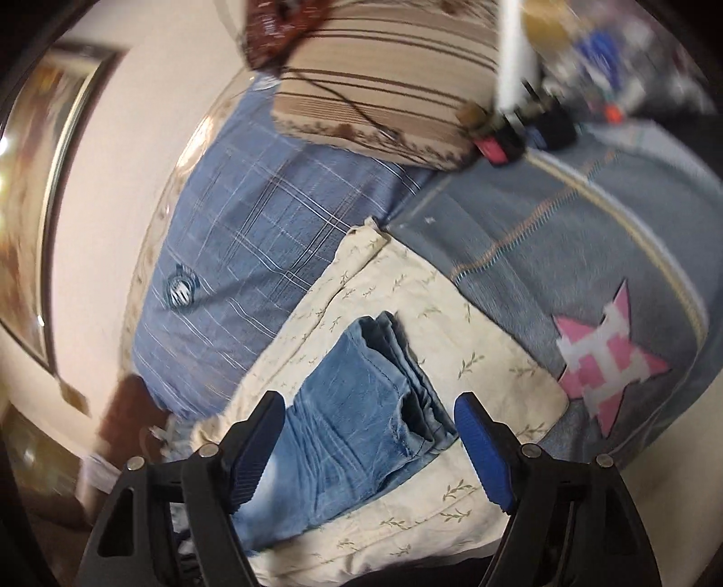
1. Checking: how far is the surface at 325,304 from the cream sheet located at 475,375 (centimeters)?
Around 31 cm.
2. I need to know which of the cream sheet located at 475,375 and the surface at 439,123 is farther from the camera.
The surface at 439,123.
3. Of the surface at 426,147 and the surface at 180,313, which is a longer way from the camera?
The surface at 180,313.
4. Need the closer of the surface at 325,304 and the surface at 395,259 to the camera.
The surface at 395,259.
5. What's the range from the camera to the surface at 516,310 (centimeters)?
Around 20 cm.
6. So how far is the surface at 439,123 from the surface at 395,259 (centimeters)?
Around 20 cm.
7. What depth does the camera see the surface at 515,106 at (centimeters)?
Around 22 cm.
